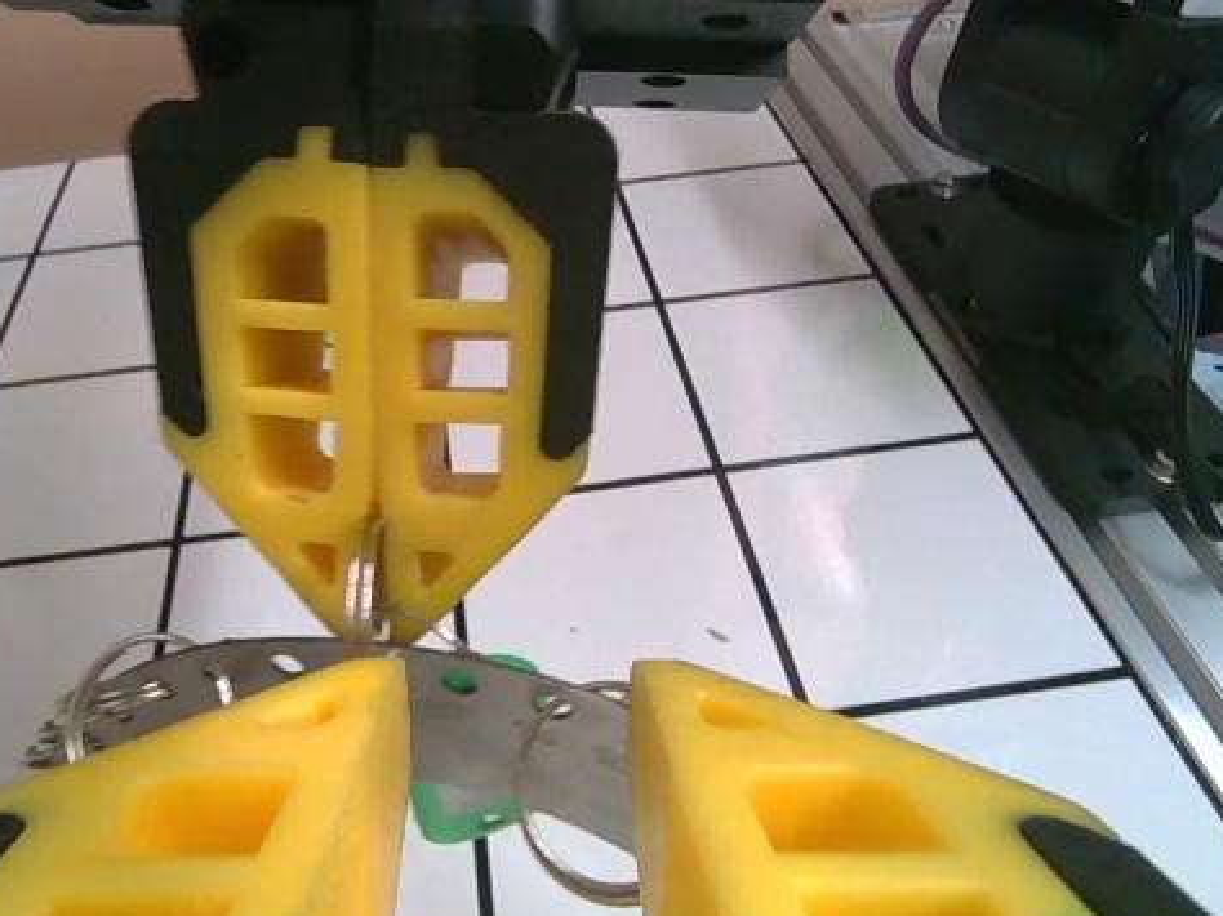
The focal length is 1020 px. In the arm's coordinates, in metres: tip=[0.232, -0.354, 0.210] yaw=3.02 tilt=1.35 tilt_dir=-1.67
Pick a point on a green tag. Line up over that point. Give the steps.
Green tag: pixel (452, 819)
Spot straight below the gripper: (518, 707)
Gap right in the image: about -0.012 m
Gap up in the image: about 0.011 m, ignoring height (the point only appears below the landing spot because of the viewpoint)
Image right, in the arm's axes = (cos(yaw), sin(yaw)) = (cos(3.02), sin(3.02)) = (-0.993, 0.121)
Image up, in the arm's axes = (-sin(yaw), cos(yaw)) = (-0.121, -0.993)
Move = gap right * image right + gap up * image up = -0.012 * (-0.993, 0.121) + 0.011 * (-0.121, -0.993) = (0.011, -0.012) m
Goal = tip + move = (0.232, -0.354) + (0.011, -0.012) = (0.243, -0.366) m
Length of the move = sqrt(0.011^2 + (-0.012)^2) = 0.016 m
Lined up to begin with (within 0.02 m)? 0.016 < 0.02, so yes
